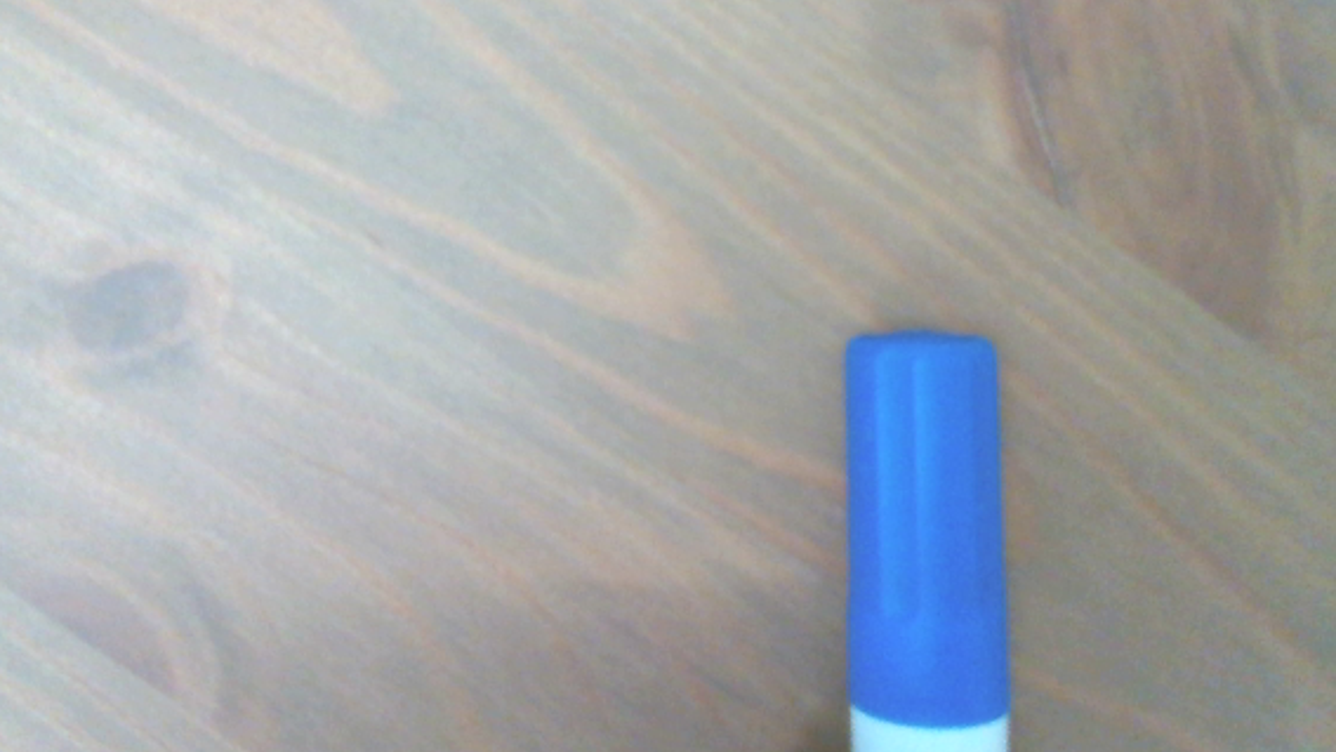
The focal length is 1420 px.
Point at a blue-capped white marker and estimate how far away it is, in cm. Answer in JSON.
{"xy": [929, 682], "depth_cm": 13.1}
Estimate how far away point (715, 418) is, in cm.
14.6
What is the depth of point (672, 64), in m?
0.146
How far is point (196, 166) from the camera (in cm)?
14.4
